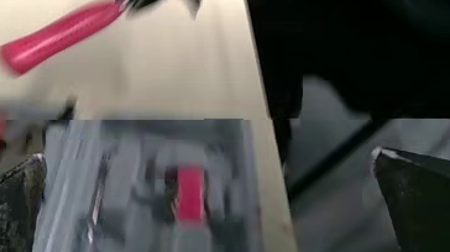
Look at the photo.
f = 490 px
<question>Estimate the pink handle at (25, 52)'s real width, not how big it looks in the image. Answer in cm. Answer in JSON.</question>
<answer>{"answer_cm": 1.8}</answer>
